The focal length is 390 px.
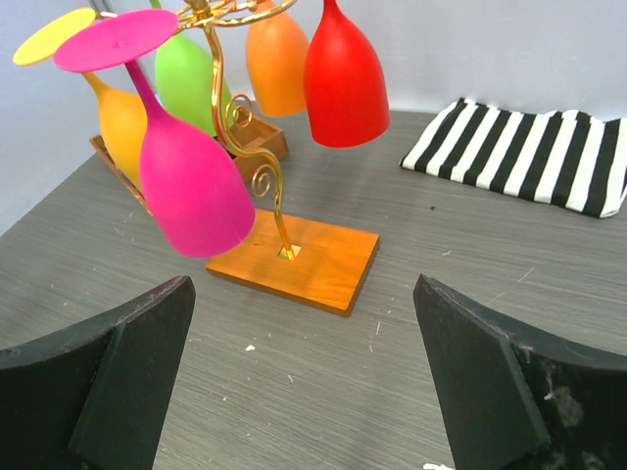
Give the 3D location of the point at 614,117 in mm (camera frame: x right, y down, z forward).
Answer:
(480, -190, 596)

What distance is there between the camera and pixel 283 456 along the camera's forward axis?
1.232ft

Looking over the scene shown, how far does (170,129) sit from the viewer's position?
0.266m

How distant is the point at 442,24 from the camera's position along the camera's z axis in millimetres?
604

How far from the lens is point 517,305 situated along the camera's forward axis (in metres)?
0.425

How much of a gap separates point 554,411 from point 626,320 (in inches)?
17.17

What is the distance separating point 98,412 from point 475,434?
0.090 metres

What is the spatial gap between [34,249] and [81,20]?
50.6 centimetres

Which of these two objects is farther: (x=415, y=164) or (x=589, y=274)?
(x=415, y=164)

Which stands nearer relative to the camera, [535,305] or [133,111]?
[133,111]

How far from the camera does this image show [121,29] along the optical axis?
234 mm

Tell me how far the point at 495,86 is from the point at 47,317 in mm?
792

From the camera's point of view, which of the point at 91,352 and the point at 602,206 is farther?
the point at 602,206

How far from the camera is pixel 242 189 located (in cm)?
31.5

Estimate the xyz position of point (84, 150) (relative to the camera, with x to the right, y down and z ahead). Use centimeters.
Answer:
(-51.1, -20.4, 87.2)

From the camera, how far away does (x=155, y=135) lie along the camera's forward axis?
264 millimetres

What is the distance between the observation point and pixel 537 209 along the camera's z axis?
505 millimetres

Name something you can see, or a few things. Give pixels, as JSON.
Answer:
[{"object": "pink glass", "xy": [186, 177]}, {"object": "red glass", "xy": [343, 78]}]
